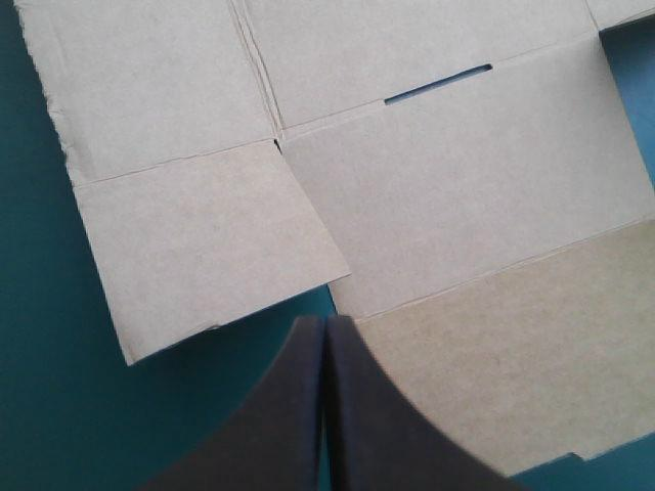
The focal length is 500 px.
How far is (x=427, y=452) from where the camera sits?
6.6cm

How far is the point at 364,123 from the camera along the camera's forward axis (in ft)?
0.866

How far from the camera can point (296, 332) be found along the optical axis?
0.346ft

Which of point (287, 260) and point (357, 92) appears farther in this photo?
point (357, 92)

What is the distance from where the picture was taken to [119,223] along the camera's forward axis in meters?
0.213

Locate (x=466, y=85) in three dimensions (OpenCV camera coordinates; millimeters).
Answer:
(75, -71, 267)

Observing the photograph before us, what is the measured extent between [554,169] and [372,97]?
0.102 metres

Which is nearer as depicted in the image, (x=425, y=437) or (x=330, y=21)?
(x=425, y=437)

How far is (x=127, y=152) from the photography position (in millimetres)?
239

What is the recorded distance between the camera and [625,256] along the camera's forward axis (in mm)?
263

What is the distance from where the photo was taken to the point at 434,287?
0.855 ft

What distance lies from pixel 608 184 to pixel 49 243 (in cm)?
28.7

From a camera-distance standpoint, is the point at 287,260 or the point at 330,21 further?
the point at 330,21

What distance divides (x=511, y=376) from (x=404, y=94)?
0.152 meters

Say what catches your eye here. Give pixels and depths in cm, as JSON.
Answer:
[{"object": "board", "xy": [460, 205], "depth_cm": 26.3}]

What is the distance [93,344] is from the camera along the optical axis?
0.254 metres

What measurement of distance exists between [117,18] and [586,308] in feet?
0.901

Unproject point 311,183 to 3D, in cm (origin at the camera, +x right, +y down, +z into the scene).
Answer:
(-0.6, -1.9, 26.1)
